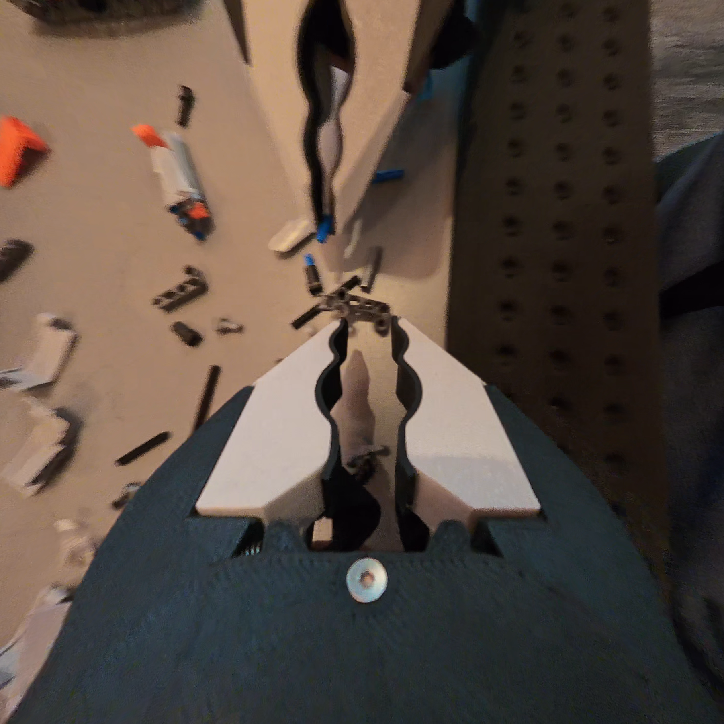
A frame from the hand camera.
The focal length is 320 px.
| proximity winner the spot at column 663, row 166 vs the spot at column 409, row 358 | spot at column 409, row 358 |
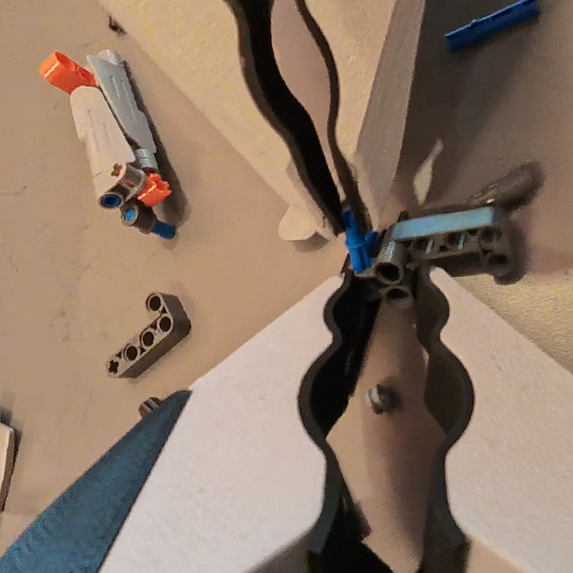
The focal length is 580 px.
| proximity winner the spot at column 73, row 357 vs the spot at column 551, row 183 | spot at column 551, row 183 |
